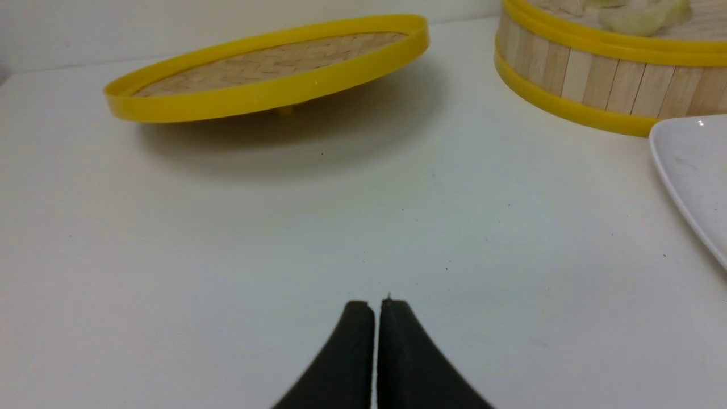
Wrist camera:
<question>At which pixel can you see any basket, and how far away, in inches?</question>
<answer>x=573, y=71, 15.3 in</answer>
